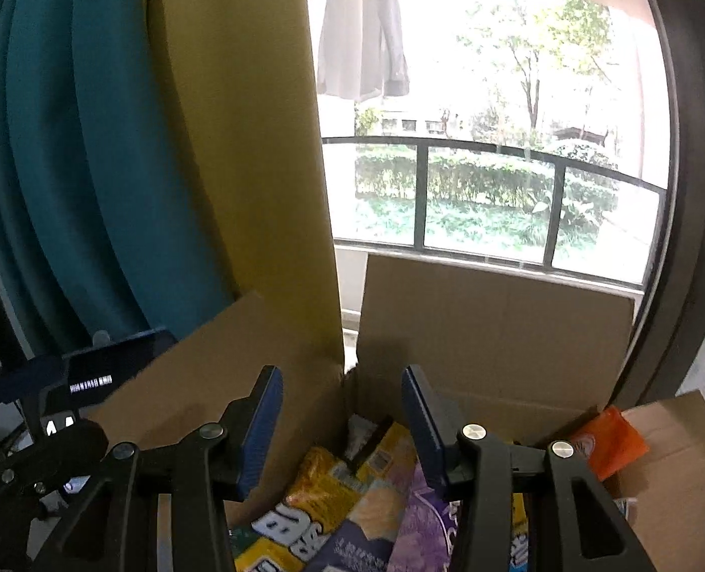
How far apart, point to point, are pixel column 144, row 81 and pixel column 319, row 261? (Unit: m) 0.187 m
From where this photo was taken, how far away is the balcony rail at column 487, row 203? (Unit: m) 1.485 m
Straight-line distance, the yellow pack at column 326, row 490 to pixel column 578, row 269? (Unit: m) 1.848 m
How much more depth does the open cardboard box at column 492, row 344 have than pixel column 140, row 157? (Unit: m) 0.094 m
